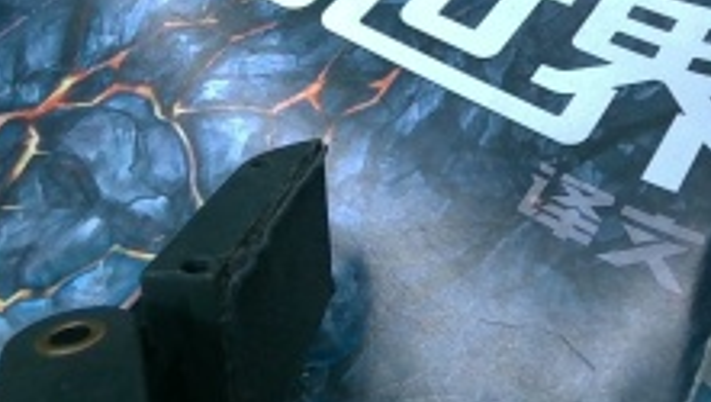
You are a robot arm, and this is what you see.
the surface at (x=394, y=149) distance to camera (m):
0.103
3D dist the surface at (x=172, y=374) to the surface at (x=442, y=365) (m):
0.032
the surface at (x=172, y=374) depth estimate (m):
0.068
